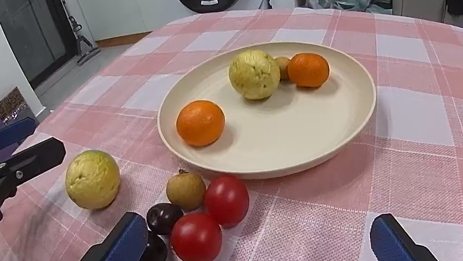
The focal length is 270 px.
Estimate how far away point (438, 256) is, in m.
0.127
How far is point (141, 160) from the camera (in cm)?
23.6
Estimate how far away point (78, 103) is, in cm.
35.9
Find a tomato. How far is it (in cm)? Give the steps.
Pixel: (196, 239)
Edges: (179, 218), (214, 259)
Apparent size = √((214 − 179)² + (259 − 218)²) = 54 px
True size ≈ 3.1 cm
Distance from the camera = focal length × true size / apparent size = 270 × 3.1 / 54 = 15.5 cm
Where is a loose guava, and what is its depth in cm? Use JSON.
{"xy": [93, 178], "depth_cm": 17.7}
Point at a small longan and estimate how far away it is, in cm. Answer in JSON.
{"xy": [282, 66], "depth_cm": 26.4}
